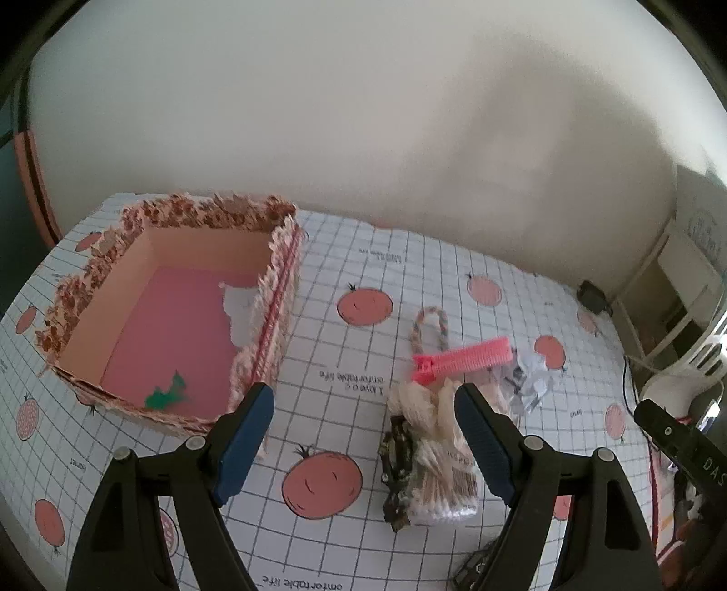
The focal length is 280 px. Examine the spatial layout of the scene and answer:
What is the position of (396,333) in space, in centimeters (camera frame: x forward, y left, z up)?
(33.2, -4.1, -2.5)

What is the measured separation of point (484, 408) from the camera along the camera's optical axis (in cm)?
8.8

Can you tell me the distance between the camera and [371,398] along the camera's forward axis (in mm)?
273

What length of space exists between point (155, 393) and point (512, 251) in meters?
0.644

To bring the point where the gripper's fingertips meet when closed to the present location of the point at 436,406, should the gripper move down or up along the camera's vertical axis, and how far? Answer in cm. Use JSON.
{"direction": "down", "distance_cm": 4.7}

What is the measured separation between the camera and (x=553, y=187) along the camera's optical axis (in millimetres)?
396

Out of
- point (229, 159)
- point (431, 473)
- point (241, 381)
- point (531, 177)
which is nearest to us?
point (241, 381)

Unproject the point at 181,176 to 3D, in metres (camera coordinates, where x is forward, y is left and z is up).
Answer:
(0.501, 0.428, 0.323)

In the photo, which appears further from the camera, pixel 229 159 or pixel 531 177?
pixel 229 159

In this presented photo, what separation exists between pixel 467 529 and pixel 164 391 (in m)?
0.332

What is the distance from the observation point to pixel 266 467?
0.210m

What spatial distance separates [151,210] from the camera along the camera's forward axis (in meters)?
0.262

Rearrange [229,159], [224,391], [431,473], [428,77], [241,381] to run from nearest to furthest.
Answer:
[241,381]
[431,473]
[224,391]
[428,77]
[229,159]

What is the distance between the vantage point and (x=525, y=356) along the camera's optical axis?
25.0 cm

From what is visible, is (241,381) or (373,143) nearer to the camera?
(241,381)

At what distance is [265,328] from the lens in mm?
202

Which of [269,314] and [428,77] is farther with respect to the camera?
[428,77]

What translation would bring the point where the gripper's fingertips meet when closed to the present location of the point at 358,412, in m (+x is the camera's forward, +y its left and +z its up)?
(0.131, 0.003, -0.063)

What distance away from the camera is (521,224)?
0.471 meters

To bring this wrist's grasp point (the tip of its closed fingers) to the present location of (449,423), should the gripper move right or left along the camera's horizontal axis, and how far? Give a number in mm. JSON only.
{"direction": "right", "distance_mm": 72}

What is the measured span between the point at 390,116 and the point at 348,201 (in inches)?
7.34

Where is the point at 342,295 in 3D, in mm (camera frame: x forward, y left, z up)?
(357, 25, 21)

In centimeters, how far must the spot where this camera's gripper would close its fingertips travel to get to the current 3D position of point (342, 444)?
14.0

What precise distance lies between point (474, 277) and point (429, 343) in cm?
17.0

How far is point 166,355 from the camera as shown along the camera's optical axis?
0.829ft

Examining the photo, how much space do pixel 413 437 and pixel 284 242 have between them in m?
0.206

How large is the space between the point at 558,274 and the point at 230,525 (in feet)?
2.382
